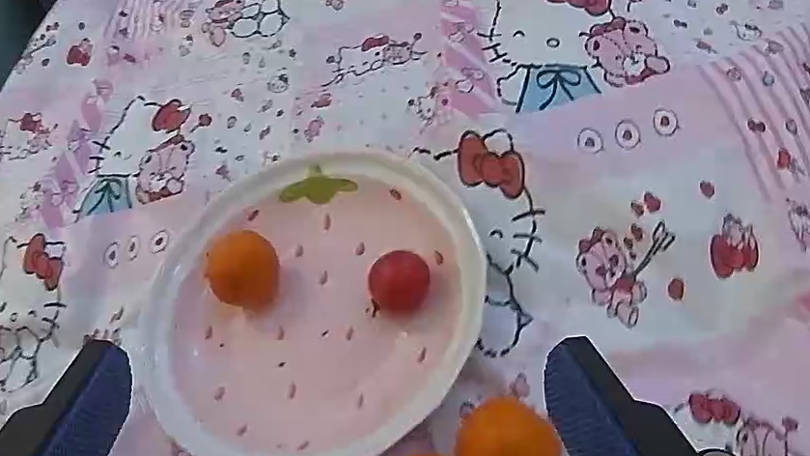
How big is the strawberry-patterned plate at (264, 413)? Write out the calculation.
True span ~ 19.6 cm
Edges: (181, 448), (445, 184)
Apparent span = sqrt((445 - 181)**2 + (448 - 184)**2) = 373 px
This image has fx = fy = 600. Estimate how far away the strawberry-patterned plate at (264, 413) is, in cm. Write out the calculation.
Depth = focal length * true span / apparent span = 600 * 19.6 / 373 = 31.5 cm
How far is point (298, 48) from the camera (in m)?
0.47
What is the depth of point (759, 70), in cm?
26.9
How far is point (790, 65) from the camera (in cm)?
26.0
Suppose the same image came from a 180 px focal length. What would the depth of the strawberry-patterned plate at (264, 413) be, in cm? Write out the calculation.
Depth = focal length * true span / apparent span = 180 * 19.6 / 373 = 9.5 cm
